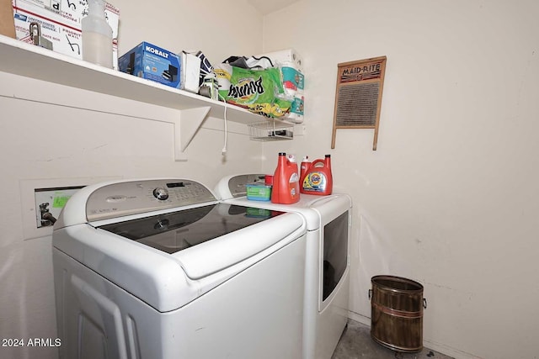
For this image, determine the depth of the metal bucket seen at <397, 313>. [feet] Answer in JSON.
Answer:
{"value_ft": 4.9}
Would you say the metal bucket seen at <397, 313> is wider than 2.1 ft? Answer in JSON.
Answer:
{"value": false}
distance camera the red detergent bottle seen at <285, 182>
[feet] Answer in JSON.
Answer:
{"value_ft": 4.2}
Longest visible extent of the washer lid seen at <209, 234>? [feet] Answer in JSON.
Answer:
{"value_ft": 2.2}
